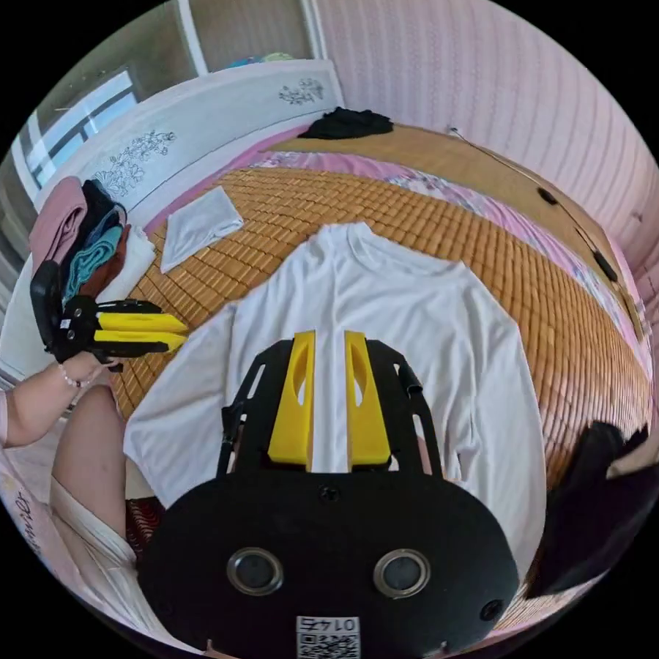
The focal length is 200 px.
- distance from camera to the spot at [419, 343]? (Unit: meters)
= 0.262
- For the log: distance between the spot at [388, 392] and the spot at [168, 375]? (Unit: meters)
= 0.354
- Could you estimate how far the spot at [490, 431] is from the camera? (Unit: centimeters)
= 19.3
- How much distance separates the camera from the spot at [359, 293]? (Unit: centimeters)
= 30.6
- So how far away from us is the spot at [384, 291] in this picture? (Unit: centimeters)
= 30.4
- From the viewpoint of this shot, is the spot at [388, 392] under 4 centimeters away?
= No
